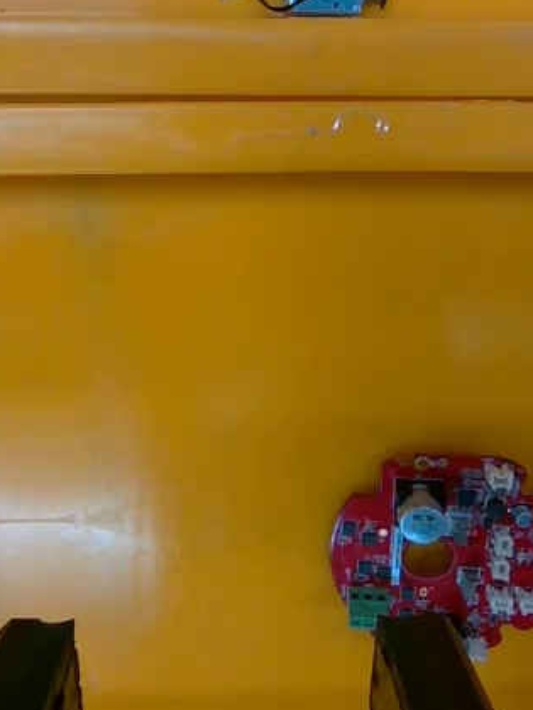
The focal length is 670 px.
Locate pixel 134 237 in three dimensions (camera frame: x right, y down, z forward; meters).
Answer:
(-0.042, -0.038, 0.210)

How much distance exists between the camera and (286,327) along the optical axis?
22.5 centimetres

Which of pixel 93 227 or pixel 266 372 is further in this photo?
pixel 266 372

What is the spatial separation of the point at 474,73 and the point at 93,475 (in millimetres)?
181

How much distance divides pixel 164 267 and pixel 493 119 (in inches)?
4.36

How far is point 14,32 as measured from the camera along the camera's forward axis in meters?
0.132

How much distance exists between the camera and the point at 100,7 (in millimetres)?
185

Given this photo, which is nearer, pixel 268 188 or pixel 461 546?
pixel 268 188

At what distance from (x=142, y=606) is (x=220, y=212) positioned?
0.161 m

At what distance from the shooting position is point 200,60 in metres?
0.135

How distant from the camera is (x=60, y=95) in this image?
0.138 meters

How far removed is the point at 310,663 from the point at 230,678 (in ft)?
0.112

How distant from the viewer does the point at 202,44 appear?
5.29 inches

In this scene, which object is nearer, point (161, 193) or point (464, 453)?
point (161, 193)

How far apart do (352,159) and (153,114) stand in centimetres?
4.4

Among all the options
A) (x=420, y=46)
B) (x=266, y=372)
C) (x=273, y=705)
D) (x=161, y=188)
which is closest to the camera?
(x=420, y=46)

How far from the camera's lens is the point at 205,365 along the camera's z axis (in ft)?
0.751

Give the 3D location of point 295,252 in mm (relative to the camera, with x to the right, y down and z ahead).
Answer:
(9, -33, 216)

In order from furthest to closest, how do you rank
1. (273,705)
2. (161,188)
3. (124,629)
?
(273,705) > (124,629) > (161,188)

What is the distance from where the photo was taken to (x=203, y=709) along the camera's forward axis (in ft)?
0.955

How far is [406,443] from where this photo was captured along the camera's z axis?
0.246m

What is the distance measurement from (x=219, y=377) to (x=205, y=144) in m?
0.104

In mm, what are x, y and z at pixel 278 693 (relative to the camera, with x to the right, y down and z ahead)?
(5, 145, 290)
